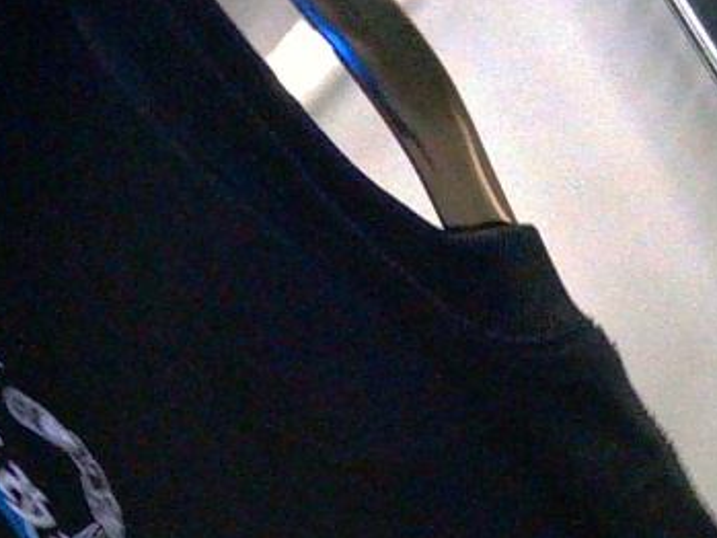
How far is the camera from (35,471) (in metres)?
0.324

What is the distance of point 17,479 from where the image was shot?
325mm

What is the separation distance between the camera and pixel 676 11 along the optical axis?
38.5 centimetres

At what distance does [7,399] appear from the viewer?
1.062 ft
